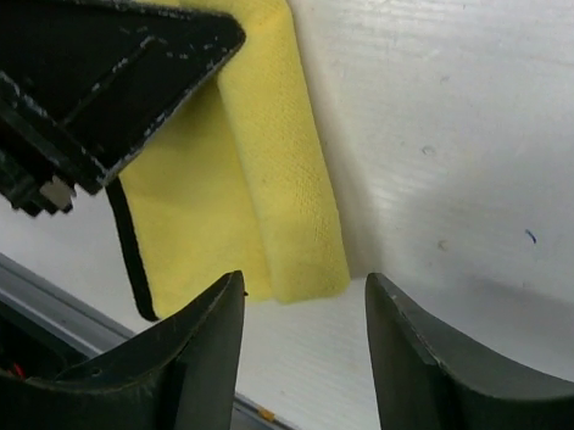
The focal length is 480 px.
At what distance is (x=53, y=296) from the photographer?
351 mm

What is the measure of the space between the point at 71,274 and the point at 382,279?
0.260 meters

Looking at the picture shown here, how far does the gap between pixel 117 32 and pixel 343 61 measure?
0.269 ft

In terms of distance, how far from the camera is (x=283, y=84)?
0.185 metres

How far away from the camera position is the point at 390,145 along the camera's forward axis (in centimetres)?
18.2

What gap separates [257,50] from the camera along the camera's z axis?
0.185m

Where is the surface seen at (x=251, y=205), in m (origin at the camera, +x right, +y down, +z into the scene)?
(-0.016, -0.004, 0.216)

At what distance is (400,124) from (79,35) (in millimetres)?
114

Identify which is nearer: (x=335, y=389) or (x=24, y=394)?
(x=24, y=394)

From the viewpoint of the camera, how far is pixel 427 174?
0.175 meters

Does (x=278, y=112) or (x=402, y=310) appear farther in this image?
(x=278, y=112)

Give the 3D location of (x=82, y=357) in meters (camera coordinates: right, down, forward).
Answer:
(-0.141, 0.099, 0.333)

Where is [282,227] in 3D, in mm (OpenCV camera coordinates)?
(-2, 5, 190)

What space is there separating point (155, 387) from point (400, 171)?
13.7 centimetres

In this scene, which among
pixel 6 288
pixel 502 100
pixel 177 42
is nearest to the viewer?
pixel 502 100

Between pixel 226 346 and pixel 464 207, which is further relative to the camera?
pixel 464 207

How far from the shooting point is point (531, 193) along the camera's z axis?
0.512 feet

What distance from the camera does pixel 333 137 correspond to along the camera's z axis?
0.640 feet

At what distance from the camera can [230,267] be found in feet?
0.745

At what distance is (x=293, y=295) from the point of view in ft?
0.634

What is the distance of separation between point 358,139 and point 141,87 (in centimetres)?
8.3

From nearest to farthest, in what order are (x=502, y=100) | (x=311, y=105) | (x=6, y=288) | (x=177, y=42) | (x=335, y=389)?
1. (x=502, y=100)
2. (x=177, y=42)
3. (x=311, y=105)
4. (x=335, y=389)
5. (x=6, y=288)

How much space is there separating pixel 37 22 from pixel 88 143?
0.039m
